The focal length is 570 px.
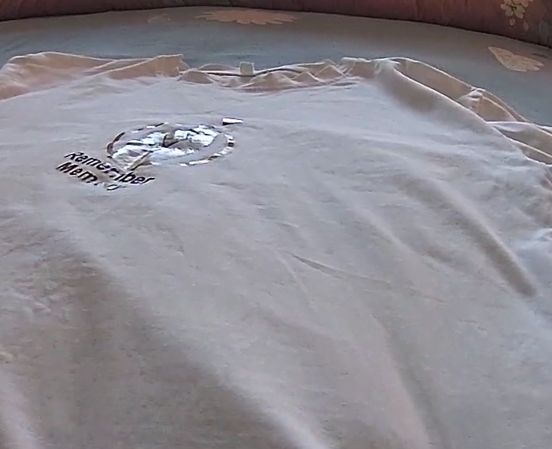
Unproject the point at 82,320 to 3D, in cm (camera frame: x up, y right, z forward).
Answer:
(-3.3, -6.9, 19.5)

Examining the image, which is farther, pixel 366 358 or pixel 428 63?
pixel 428 63

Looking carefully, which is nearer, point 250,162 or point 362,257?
point 362,257

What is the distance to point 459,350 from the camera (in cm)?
18.8

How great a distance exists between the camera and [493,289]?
0.725ft

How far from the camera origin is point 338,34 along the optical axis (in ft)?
2.405

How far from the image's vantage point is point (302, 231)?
0.255 metres

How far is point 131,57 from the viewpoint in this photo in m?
0.596

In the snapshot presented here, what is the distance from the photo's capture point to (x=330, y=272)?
22.7cm

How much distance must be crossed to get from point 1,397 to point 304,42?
0.582 metres

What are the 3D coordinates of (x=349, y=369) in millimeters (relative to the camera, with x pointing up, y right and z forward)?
(-45, 23, 178)

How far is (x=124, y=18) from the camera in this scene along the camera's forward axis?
88.1 centimetres

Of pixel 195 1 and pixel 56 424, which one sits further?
pixel 195 1

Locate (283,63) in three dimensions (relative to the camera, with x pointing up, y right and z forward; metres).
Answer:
(0.160, 0.008, 0.559)

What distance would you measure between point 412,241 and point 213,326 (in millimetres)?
103

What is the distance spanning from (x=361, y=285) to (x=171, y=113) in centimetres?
24.9

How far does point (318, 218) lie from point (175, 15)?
70.4cm

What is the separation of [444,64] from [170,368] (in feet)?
1.732

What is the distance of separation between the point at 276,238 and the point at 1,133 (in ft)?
0.847

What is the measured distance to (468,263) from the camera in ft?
0.775

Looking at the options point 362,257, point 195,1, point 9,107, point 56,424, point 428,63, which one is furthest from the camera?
point 195,1

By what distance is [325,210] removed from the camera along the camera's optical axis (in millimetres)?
273

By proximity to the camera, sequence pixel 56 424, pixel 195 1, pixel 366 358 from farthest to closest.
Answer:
pixel 195 1, pixel 366 358, pixel 56 424
